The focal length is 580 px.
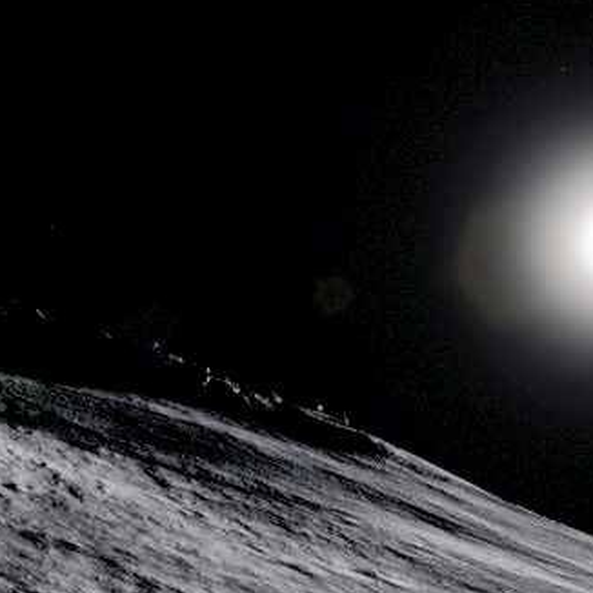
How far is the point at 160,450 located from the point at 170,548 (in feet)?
73.3

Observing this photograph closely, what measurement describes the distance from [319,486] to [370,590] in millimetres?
24052

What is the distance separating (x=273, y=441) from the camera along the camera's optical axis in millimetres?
55997

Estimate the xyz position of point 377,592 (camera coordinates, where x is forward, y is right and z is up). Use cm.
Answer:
(1490, 200, -771)

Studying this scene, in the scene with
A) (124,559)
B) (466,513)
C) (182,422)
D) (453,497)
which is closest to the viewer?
(124,559)

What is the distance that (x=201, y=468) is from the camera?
32.2m

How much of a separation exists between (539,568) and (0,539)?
31.2 meters

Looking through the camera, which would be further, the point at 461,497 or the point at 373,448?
the point at 373,448

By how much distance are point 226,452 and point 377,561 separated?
21.7 m

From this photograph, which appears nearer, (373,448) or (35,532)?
(35,532)

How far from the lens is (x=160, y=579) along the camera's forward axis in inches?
411

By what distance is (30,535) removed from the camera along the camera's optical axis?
11154mm

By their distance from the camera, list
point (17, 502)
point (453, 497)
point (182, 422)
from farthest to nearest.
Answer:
point (453, 497) → point (182, 422) → point (17, 502)

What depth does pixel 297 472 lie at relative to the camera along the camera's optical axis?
1624 inches

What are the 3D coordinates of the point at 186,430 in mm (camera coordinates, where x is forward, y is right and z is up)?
(43816, -8650, -10630)

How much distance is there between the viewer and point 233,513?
22211 mm

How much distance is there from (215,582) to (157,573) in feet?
4.02

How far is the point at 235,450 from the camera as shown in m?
42.0

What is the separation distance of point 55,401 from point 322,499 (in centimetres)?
1994

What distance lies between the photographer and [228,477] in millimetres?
31650

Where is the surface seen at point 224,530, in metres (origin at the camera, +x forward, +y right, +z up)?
(18.50, -2.42, -7.73)

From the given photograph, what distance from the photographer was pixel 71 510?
1514 centimetres

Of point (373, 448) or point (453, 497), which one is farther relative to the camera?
point (373, 448)
